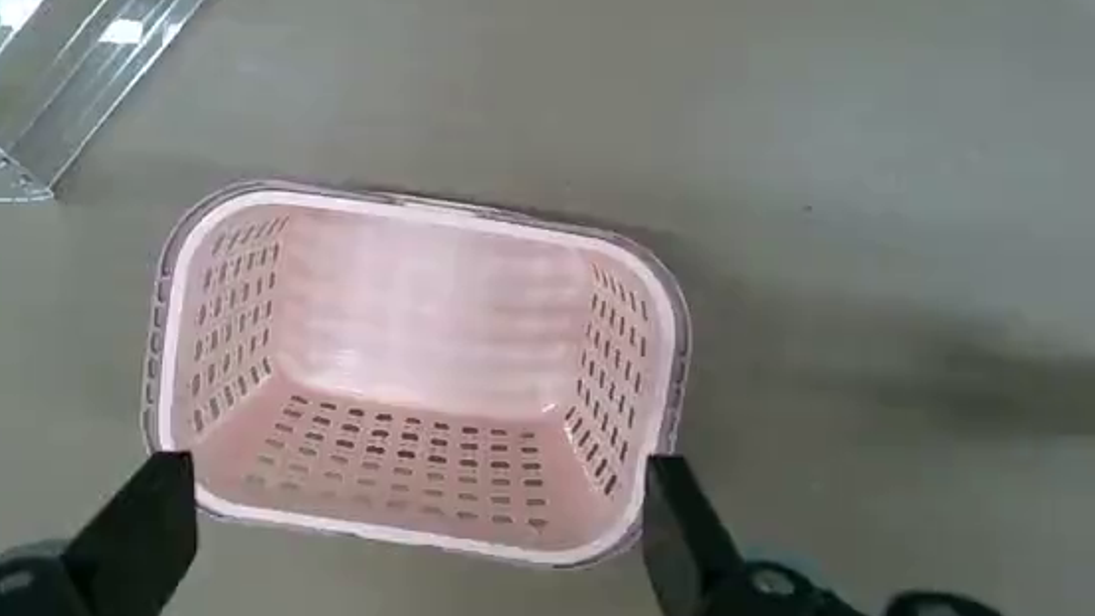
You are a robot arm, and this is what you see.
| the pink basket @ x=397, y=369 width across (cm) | 20 |
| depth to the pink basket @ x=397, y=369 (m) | 0.60 |
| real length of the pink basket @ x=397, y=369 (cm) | 30 |
